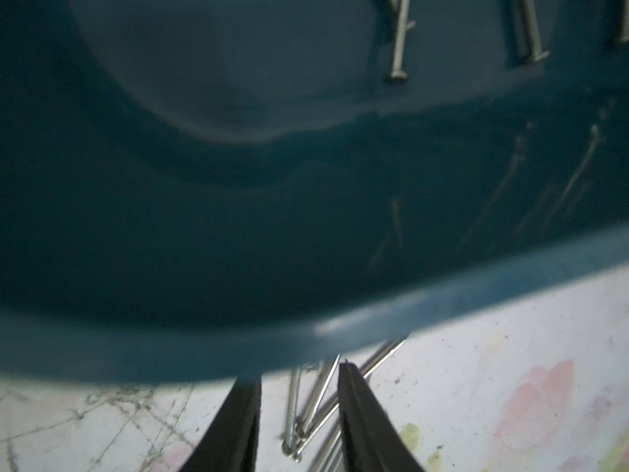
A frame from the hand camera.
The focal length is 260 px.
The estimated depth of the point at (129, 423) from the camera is 10 cm.
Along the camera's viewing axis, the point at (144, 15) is 6 cm out.
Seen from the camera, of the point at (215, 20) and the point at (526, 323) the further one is the point at (526, 323).
